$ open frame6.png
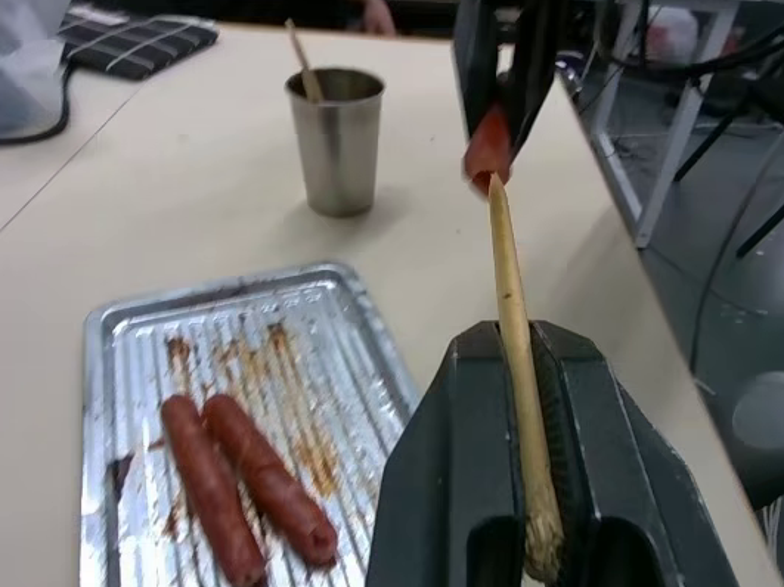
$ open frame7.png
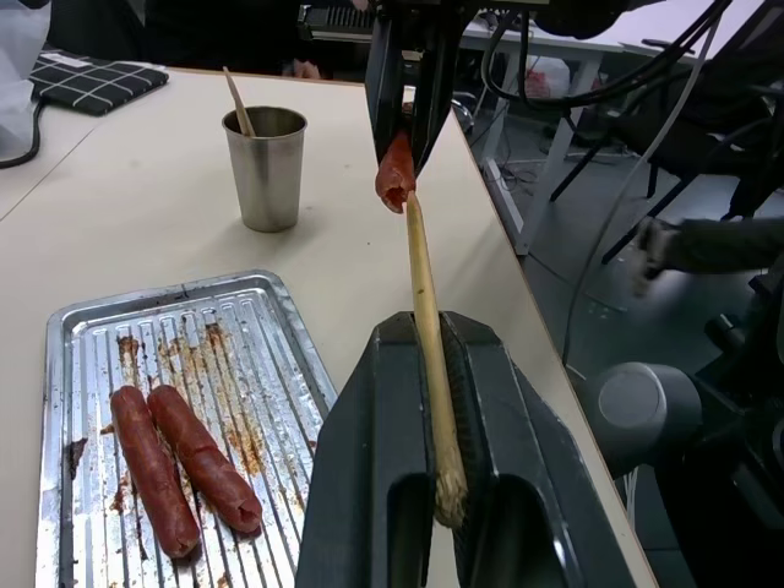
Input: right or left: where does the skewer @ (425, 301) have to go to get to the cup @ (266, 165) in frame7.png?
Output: left
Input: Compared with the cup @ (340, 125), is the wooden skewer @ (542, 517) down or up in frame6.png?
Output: down
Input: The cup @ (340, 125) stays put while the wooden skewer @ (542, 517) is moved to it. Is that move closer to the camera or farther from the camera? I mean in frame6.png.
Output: farther
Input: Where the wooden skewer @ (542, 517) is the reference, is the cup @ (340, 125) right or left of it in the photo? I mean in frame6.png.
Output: left
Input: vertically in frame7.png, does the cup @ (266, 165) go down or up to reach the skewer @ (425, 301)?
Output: down
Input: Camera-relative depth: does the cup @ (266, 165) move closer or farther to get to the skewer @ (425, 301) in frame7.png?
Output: closer
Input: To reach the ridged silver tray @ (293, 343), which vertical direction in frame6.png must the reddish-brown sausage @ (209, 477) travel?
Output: up
